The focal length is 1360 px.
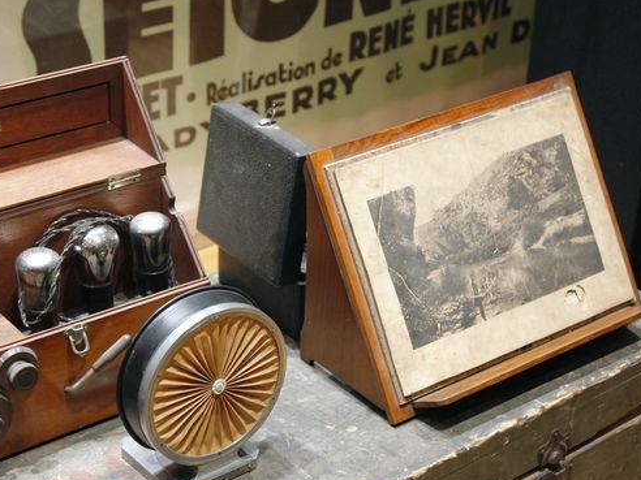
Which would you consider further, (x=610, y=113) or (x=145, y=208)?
(x=610, y=113)

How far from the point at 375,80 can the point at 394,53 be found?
0.27 ft

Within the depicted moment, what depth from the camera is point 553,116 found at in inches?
89.7

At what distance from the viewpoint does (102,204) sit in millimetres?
2124

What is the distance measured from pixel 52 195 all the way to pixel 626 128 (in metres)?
1.63

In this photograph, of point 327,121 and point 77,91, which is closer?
point 77,91

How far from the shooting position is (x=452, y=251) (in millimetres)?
2138

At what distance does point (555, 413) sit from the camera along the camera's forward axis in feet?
7.19

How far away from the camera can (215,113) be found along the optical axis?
2.26 metres

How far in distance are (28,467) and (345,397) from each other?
0.52 meters

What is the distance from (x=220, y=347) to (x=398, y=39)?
6.07 feet

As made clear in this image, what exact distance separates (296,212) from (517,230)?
365mm

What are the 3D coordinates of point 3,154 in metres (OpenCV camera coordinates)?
(-0.50, -0.13, 2.11)

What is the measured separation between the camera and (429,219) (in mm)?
2117

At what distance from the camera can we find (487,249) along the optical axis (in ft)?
7.14

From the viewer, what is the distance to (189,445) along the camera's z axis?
189 cm

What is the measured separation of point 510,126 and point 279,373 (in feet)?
1.93

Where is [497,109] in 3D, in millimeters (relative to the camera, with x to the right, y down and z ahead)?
(287, -212, 2221)

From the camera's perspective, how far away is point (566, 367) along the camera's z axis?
7.45 feet

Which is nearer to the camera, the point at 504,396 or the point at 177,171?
the point at 504,396

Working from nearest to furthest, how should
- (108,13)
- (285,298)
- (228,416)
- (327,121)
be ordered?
(228,416) < (285,298) < (108,13) < (327,121)

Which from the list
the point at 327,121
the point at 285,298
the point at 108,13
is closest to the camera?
the point at 285,298

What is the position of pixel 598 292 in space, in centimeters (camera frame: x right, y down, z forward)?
(47, 9, 231)
